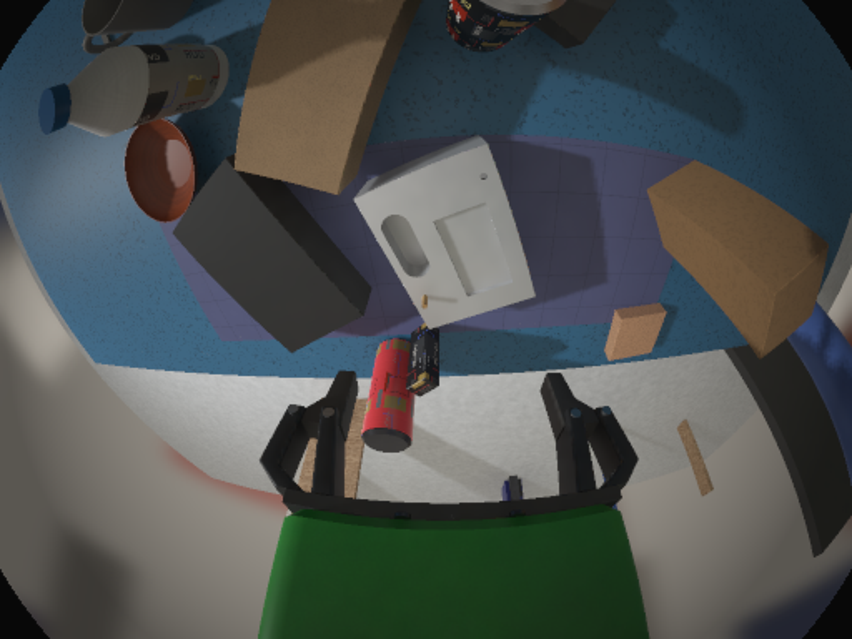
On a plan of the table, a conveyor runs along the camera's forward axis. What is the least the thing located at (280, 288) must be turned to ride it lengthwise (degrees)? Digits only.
34

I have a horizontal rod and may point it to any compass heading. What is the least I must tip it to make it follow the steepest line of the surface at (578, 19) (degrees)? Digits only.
0

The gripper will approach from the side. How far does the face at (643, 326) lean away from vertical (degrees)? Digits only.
90

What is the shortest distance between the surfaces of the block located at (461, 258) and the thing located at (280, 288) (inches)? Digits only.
2

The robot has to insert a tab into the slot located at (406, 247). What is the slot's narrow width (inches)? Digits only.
1

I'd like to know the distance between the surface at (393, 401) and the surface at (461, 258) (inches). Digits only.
6

